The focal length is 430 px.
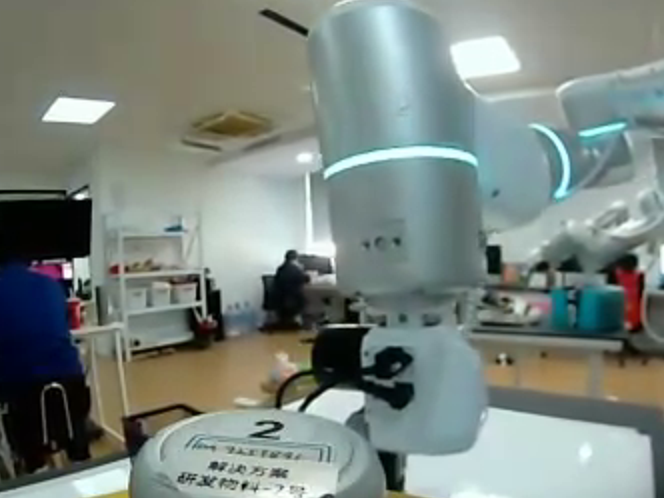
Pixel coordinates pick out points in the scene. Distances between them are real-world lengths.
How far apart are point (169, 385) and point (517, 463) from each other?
3.496 m

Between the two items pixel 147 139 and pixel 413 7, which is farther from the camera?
pixel 147 139

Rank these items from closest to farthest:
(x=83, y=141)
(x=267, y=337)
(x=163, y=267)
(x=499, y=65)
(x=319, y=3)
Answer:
1. (x=319, y=3)
2. (x=499, y=65)
3. (x=83, y=141)
4. (x=163, y=267)
5. (x=267, y=337)

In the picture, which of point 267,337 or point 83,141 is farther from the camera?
point 267,337

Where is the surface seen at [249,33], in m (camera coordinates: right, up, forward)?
(-0.515, 1.537, 2.663)

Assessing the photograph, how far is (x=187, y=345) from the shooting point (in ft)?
16.453

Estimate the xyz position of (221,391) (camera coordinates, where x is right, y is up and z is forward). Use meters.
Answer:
(-0.898, -1.159, 3.240)

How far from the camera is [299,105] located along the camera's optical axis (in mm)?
4118

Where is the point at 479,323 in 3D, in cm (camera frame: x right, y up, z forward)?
(62.8, -29.2, 170.0)

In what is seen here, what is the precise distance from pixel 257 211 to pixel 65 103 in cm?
326.7

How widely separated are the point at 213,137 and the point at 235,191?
1.163 m

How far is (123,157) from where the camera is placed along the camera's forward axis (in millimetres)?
4754

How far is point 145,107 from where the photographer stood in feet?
11.902

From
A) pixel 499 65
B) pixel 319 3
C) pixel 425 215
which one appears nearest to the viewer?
pixel 425 215

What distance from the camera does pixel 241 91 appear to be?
3642 millimetres

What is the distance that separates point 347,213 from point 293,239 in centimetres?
612.5

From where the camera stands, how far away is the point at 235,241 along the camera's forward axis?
18.796 ft

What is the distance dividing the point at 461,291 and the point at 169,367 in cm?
431.0

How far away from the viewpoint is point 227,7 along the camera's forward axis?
2.307 metres

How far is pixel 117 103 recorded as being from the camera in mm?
3419

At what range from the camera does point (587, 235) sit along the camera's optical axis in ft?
4.851

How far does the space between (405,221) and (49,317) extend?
5.432 feet
